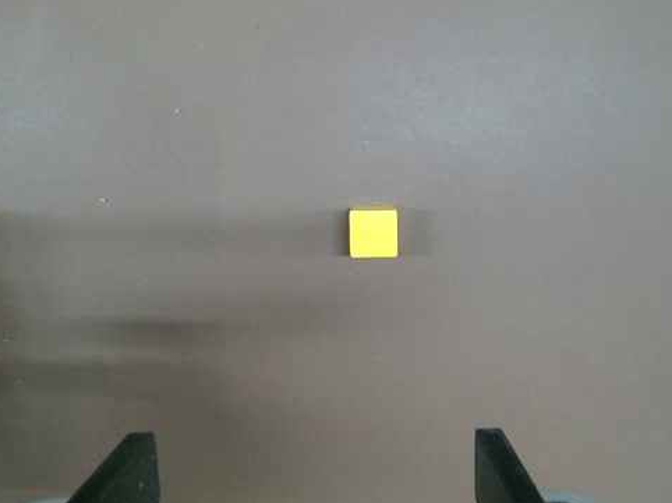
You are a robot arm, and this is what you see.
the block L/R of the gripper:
right
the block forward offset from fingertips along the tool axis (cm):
41.1
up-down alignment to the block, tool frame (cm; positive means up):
3.3
